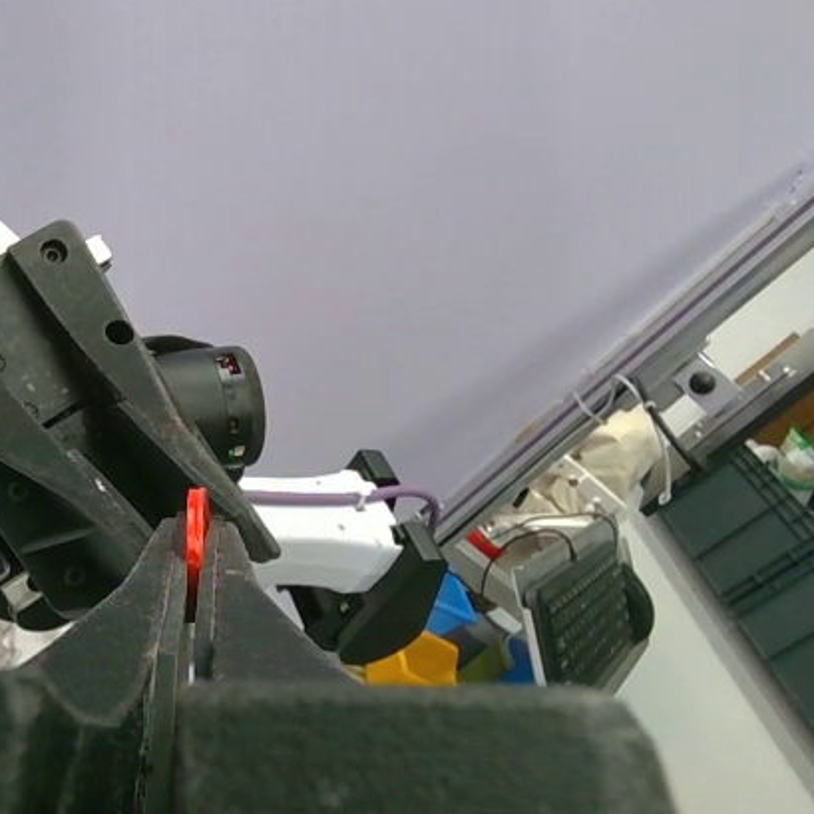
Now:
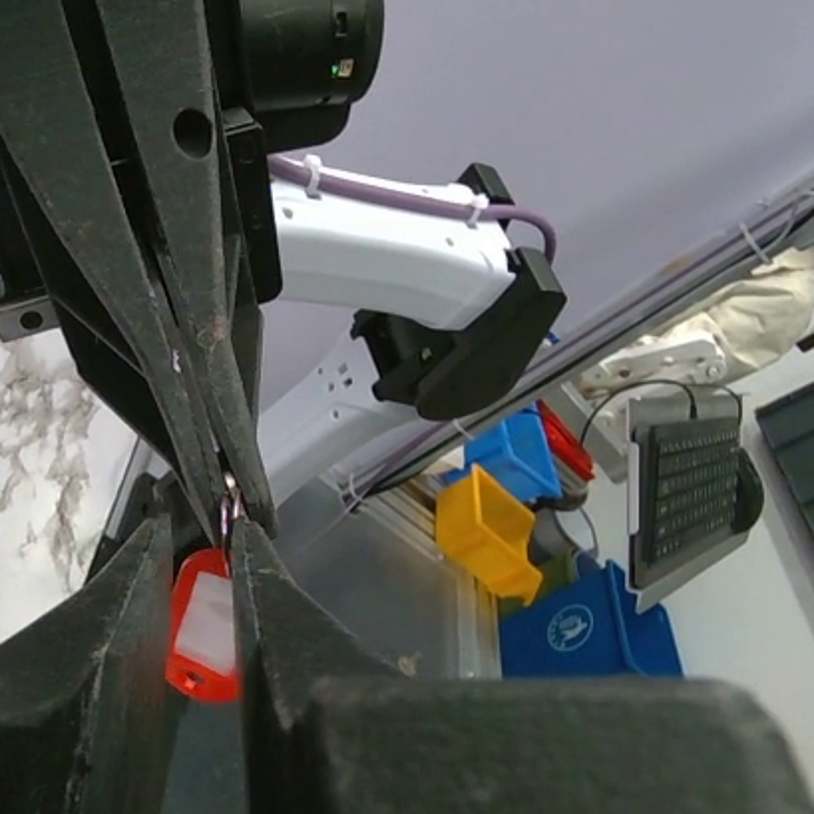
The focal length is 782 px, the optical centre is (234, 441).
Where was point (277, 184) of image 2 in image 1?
hidden
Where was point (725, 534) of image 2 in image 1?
[628, 648]
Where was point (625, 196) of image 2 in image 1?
[472, 382]
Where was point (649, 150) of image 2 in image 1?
[484, 344]
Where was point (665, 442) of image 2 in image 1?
[553, 602]
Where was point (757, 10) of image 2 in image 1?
[543, 234]
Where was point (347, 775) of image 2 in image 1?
on the gripper
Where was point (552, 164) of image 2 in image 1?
[404, 366]
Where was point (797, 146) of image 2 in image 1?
[602, 327]
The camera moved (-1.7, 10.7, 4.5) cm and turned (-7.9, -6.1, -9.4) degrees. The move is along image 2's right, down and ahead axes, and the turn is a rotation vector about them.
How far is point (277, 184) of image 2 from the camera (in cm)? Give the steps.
Same point in image 1: hidden, so can't triangulate
Depth ≈ 33.8 cm
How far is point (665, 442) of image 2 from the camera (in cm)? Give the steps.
Same point in image 1: (553, 602)
Lens distortion: small
With the camera's turn undone = (553, 602) rotated by (7.9, 6.1, 9.4) degrees = (622, 555)
Parallax in y = 555 − 442 = 113 px
Pixels from centre = 555 − 441 = 114 px
Depth = (focal length × move down − pixels from centre × move ahead) / parallax = (782 × 10.7 − 114 × 4.5) / 113 = (8367.4 − 513) / 113 = 7854.4 / 113 = 69.5 cm
